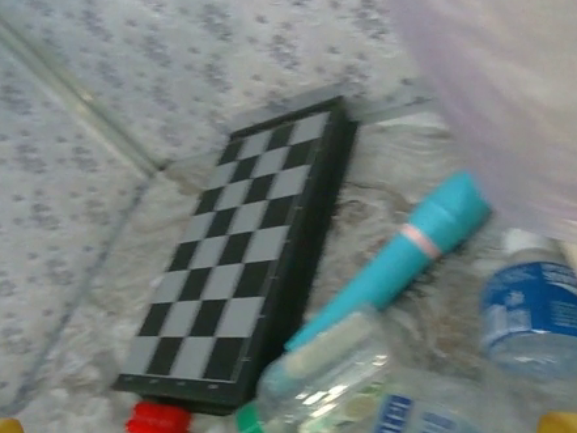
i need the depth for the surface at (534, 3)
Answer in inches. Number only.

3.8

How far is it from the surface at (194, 77) over to the surface at (169, 300)? Answer in inches. Number only.

12.6

Report the depth value at the surface at (492, 347). Answer in inches. Number only.

11.5

So how far away from us is the surface at (160, 339) in this picture? Answer in inches. Number only.

19.5

Looking at this photo, what's the depth of the surface at (359, 35)? Answer in inches. Number only.

21.7

Give me the range from the camera to the surface at (169, 300). Answer in inches. Number only.

20.8

